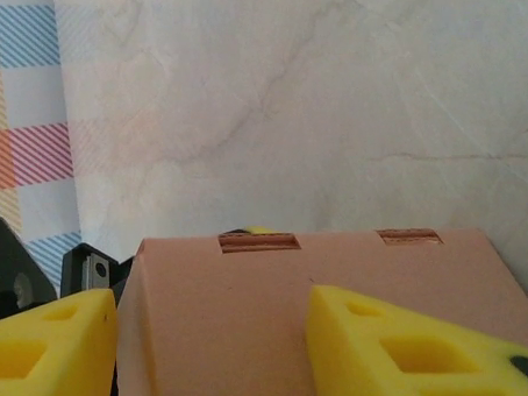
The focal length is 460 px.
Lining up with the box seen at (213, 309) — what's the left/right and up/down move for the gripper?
Right 0.0 centimetres / up 0.3 centimetres
